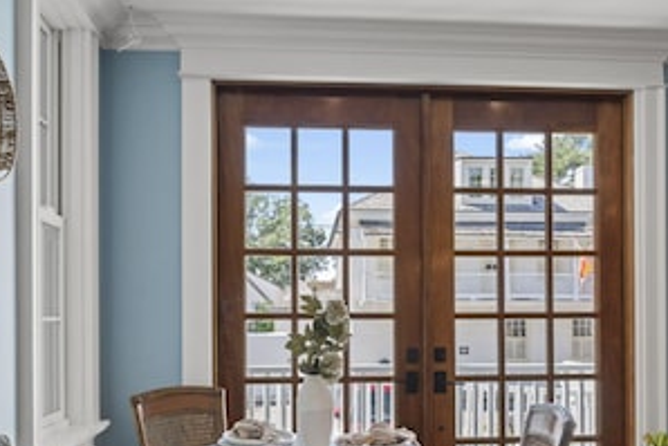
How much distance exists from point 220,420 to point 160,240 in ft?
3.01

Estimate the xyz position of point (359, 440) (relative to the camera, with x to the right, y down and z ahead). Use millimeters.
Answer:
(85, 719, 2226)

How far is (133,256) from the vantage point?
3219 mm

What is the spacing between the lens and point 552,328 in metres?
3.44

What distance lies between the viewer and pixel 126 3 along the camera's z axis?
318cm

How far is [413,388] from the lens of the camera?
332 centimetres

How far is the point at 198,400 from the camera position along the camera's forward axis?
275 centimetres

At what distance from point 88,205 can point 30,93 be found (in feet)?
2.67

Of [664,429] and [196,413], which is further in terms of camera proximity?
[664,429]

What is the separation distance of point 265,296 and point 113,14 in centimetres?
142

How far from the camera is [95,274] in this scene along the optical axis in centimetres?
305

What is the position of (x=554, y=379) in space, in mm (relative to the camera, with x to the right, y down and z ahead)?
(1100, 789, 3414)

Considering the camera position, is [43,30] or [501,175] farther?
[501,175]

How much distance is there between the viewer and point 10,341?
84.1 inches

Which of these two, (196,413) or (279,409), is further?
(279,409)

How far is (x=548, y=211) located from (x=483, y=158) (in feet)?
1.38

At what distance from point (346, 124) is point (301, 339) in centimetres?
152

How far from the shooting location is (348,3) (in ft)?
10.5

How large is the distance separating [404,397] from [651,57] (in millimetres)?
2018

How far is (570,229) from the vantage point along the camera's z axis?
3520 millimetres

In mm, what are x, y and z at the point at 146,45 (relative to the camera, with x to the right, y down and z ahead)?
(-859, -794, 3332)
